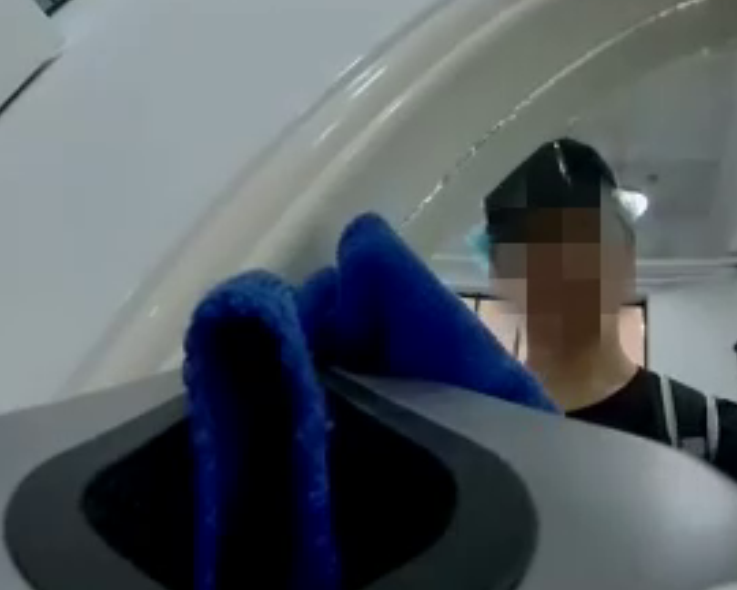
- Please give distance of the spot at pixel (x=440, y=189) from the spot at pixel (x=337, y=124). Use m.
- approximately 0.043 m
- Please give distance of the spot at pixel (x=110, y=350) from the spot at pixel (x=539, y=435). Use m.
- approximately 0.112 m
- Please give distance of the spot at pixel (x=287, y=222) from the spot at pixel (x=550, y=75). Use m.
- approximately 0.114 m
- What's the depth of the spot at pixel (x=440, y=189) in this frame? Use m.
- approximately 0.142 m
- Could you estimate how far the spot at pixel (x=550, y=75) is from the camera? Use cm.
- approximately 14.0 cm
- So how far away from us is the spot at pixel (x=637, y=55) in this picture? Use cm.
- approximately 15.1 cm
